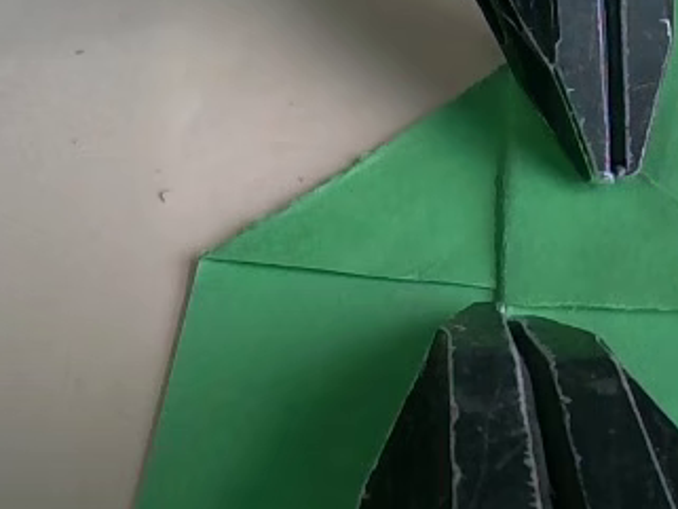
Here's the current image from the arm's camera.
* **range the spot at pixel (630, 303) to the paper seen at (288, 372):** 1.8 in
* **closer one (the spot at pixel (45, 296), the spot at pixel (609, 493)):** the spot at pixel (609, 493)
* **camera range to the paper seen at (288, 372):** 4.3 in
